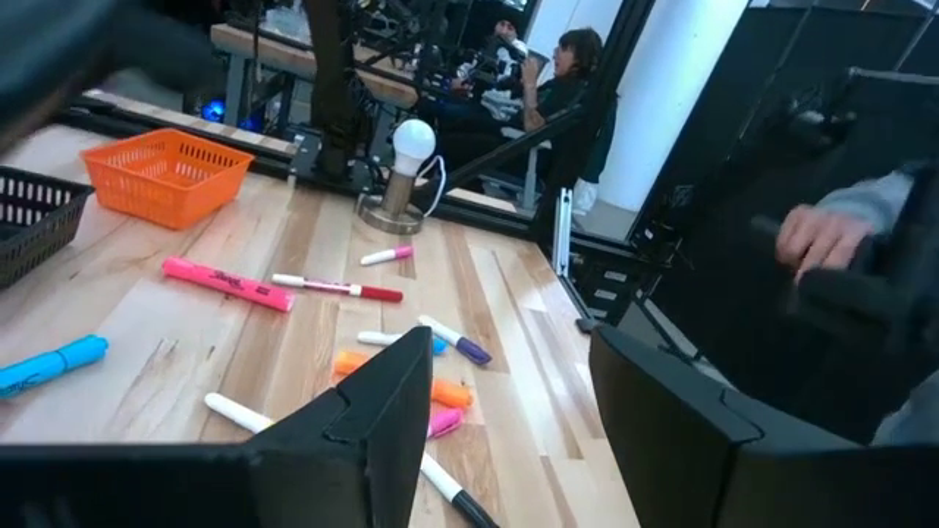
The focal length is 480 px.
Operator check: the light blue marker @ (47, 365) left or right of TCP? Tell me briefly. The light blue marker @ (47, 365) lies to the gripper's left.
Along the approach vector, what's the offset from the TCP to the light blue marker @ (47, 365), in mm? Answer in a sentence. Moving straight along its axis, the tool tip reaches the level of the light blue marker @ (47, 365) after 165 mm.
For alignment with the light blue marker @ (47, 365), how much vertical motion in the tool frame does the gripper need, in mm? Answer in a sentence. For the arm to point straight at the light blue marker @ (47, 365), its up/down shift in the gripper's own frame is 106 mm down.
